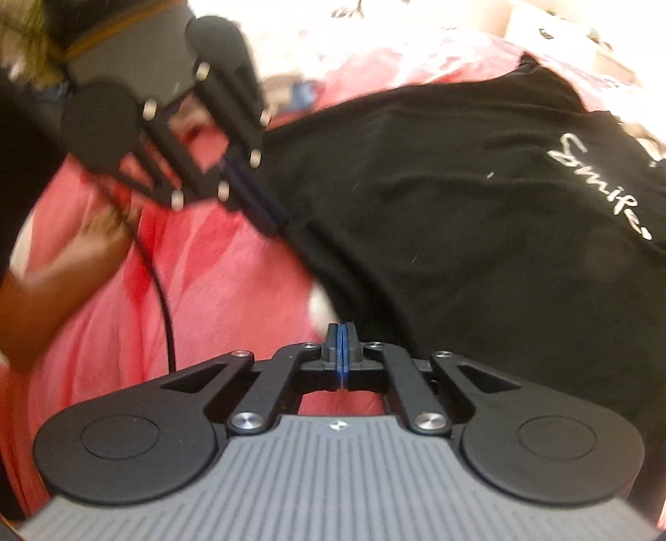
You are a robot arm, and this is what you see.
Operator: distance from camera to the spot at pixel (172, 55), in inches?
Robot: about 4.4 in
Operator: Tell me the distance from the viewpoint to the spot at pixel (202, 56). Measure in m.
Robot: about 0.123 m
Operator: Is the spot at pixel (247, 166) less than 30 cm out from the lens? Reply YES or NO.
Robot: YES
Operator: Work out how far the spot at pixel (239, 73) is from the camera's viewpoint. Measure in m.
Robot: about 0.146 m
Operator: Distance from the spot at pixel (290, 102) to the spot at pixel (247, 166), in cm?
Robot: about 18.2 cm
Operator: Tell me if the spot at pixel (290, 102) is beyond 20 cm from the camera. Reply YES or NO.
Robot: YES
